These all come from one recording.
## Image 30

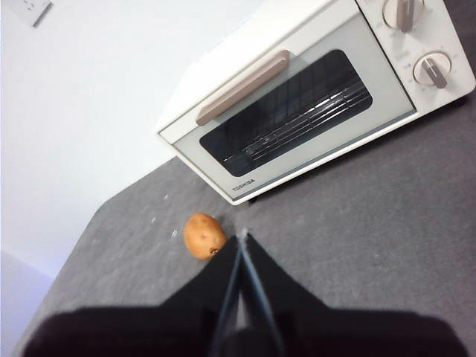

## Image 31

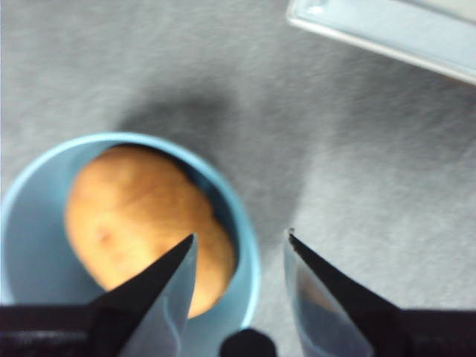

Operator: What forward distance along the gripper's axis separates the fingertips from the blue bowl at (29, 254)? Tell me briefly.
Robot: Approximately 26 mm.
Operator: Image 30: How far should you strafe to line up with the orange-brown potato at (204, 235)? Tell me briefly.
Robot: Probably 58 mm to the left.
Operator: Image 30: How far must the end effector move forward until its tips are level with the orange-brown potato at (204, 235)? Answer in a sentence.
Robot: It's 328 mm.
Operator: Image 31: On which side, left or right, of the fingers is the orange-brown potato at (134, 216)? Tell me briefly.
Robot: Hmm, left.
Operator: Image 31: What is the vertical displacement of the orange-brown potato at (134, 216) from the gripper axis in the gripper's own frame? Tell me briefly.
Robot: 7 mm up.
